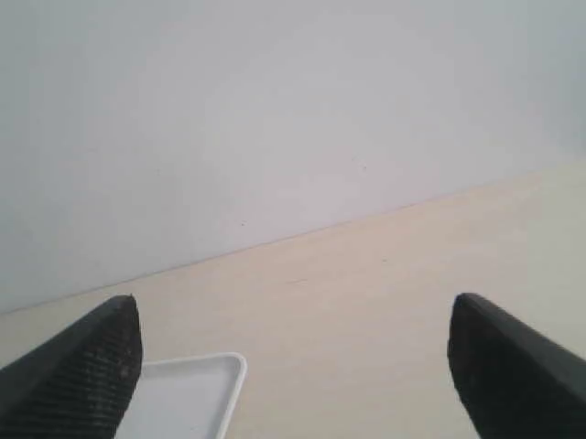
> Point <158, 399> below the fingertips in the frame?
Yes.
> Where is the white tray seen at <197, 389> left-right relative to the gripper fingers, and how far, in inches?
Approximately 3.7 inches to the left.
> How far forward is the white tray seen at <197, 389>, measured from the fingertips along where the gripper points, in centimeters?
That'd be 26.2 centimeters.
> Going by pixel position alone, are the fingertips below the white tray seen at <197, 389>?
No.
